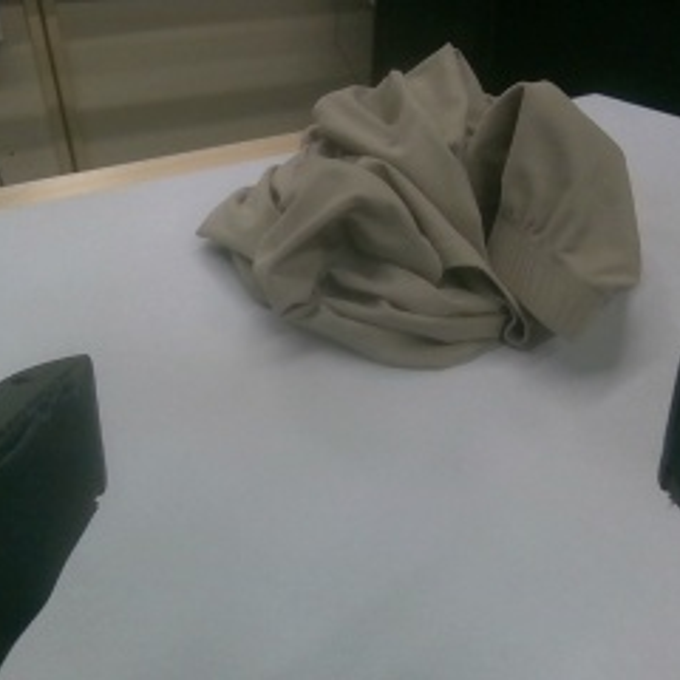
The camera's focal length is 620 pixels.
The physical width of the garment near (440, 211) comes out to 14.9 centimeters.
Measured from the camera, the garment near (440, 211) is 28.8 centimeters away.
